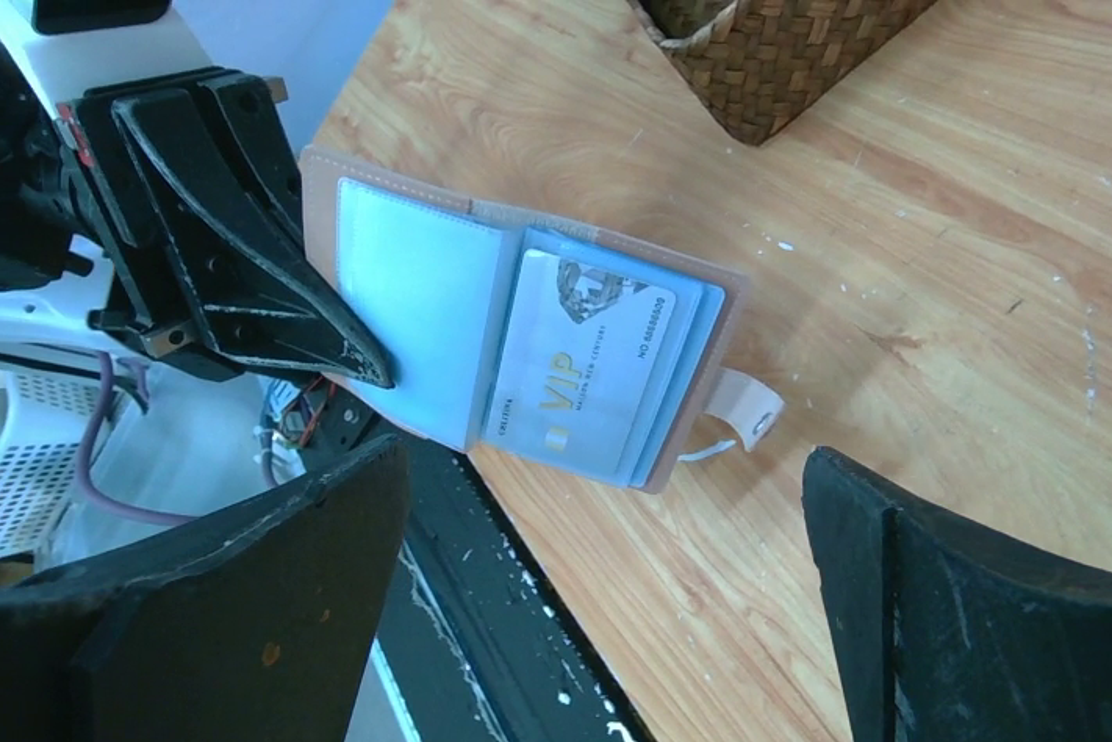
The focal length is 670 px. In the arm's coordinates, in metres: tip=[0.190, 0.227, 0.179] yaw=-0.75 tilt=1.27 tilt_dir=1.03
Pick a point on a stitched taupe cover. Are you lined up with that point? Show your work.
Stitched taupe cover: at (327, 165)
Going straight down, the gripper lands at: (839, 521)
Error right in the image ≈ -0.096 m
Error up in the image ≈ 0.102 m
Image right, in the arm's axes = (cos(yaw), sin(yaw)) = (cos(-0.75), sin(-0.75)) = (0.732, -0.682)
Image up, in the arm's axes = (-sin(yaw), cos(yaw)) = (0.682, 0.732)
Move = error right × image right + error up × image up = -0.096 × (0.732, -0.682) + 0.102 × (0.682, 0.732) = (-0.001, 0.140) m
Goal = tip + move = (0.190, 0.227) + (-0.001, 0.140) = (0.189, 0.367) m
Distance to move = √((-0.001)² + 0.140²) = 0.140 m
Lined up (within 0.02 m)? 0.140 ≥ 0.02, so no
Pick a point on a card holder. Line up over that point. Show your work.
Card holder: at (446, 265)
Going straight down, the gripper lands at: (839, 521)
Error right in the image ≈ -0.076 m
Error up in the image ≈ 0.076 m
Image right, in the arm's axes = (cos(yaw), sin(yaw)) = (cos(-0.75), sin(-0.75)) = (0.732, -0.682)
Image up, in the arm's axes = (-sin(yaw), cos(yaw)) = (0.682, 0.732)
Move = error right × image right + error up × image up = -0.076 × (0.732, -0.682) + 0.076 × (0.682, 0.732) = (-0.004, 0.107) m
Goal = tip + move = (0.190, 0.227) + (-0.004, 0.107) = (0.186, 0.334) m
Distance to move = √((-0.004)² + 0.107²) = 0.107 m
Lined up before moving (within 0.02 m)? 0.107 ≥ 0.02, so no
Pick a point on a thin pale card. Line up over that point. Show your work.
Thin pale card: at (590, 316)
Going straight down, the gripper lands at: (839, 521)
Error right in the image ≈ -0.042 m
Error up in the image ≈ 0.061 m
Image right, in the arm's axes = (cos(yaw), sin(yaw)) = (cos(-0.75), sin(-0.75)) = (0.732, -0.682)
Image up, in the arm's axes = (-sin(yaw), cos(yaw)) = (0.682, 0.732)
Move = error right × image right + error up × image up = -0.042 × (0.732, -0.682) + 0.061 × (0.682, 0.732) = (0.011, 0.073) m
Goal = tip + move = (0.190, 0.227) + (0.011, 0.073) = (0.201, 0.300) m
Distance to move = √(0.011² + 0.073²) = 0.074 m
Lined up before moving (within 0.02 m)? 0.074 ≥ 0.02, so no
